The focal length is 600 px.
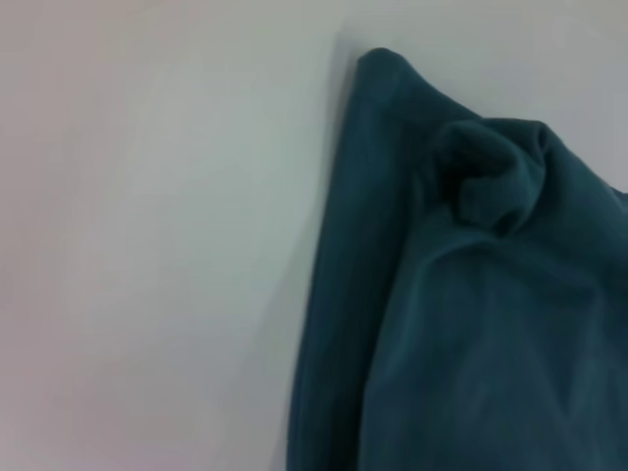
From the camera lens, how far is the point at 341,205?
0.220 meters

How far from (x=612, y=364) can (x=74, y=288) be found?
24.0 cm

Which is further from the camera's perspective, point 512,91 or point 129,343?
point 512,91

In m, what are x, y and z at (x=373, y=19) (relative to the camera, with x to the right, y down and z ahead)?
(0.027, -0.091, 0.250)

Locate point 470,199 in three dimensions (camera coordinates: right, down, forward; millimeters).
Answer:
(62, -15, 228)

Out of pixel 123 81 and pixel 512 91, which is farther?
pixel 512 91

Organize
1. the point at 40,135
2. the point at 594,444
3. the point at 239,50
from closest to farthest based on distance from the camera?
1. the point at 40,135
2. the point at 239,50
3. the point at 594,444

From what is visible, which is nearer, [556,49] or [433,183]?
[433,183]

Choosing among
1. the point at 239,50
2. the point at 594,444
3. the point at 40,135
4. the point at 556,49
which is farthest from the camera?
the point at 556,49

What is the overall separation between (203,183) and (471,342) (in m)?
0.122

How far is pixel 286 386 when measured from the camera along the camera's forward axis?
0.194 metres

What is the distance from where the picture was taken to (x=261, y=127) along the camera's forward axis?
209 millimetres

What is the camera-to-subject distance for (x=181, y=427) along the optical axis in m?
0.173

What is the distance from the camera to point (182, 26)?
200mm

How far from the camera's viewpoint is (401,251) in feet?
0.756

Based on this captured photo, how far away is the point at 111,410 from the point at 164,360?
0.019 metres

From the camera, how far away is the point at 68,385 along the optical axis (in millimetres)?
160

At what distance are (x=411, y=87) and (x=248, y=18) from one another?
0.071 m

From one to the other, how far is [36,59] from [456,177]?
0.504 feet

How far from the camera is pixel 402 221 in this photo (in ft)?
0.768

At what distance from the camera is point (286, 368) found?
0.196m

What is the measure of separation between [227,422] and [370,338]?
6.1 centimetres

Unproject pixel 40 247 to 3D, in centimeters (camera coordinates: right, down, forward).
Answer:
(-7.2, 0.3, 16.3)
